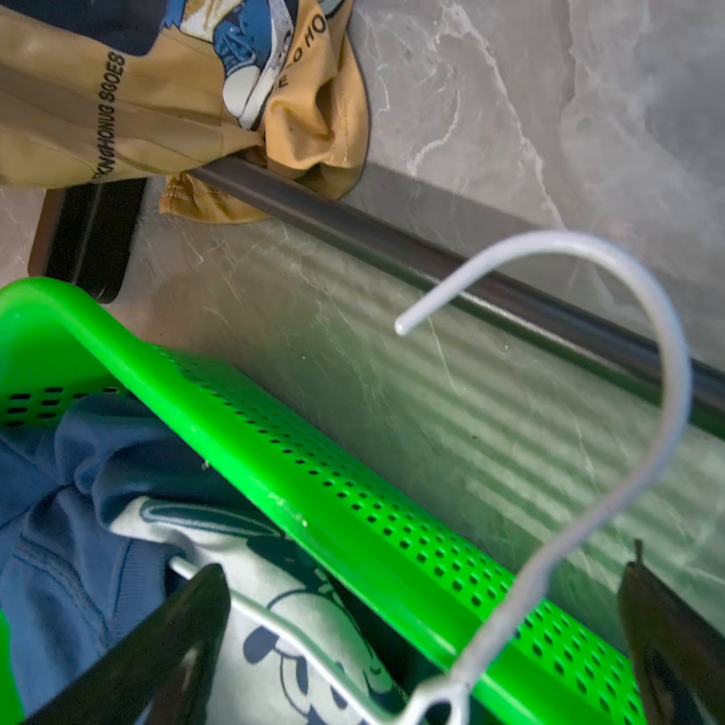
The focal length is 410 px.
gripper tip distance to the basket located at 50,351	20.9 cm
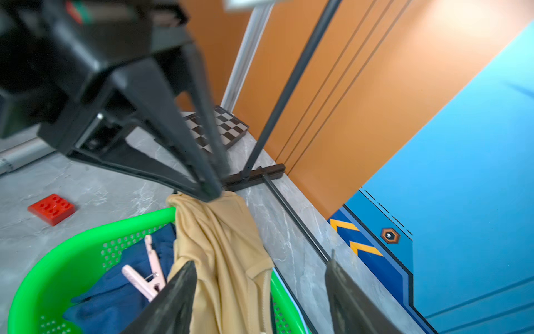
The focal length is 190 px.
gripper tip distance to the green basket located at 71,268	25.4 cm
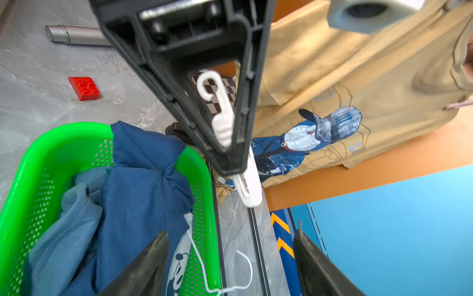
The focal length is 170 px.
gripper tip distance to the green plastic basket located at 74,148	27.1 cm
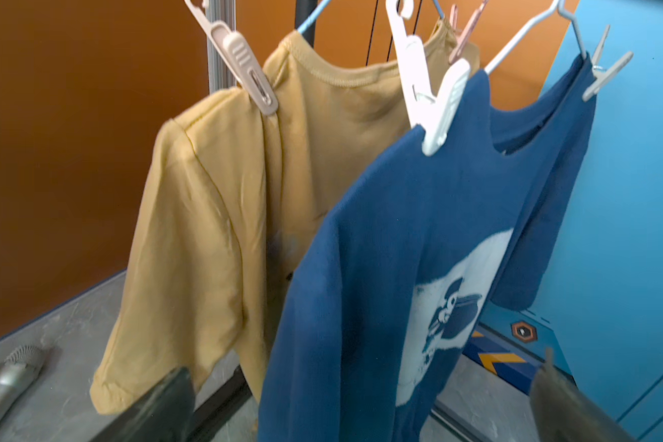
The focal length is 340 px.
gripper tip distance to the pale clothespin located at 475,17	38.2 cm
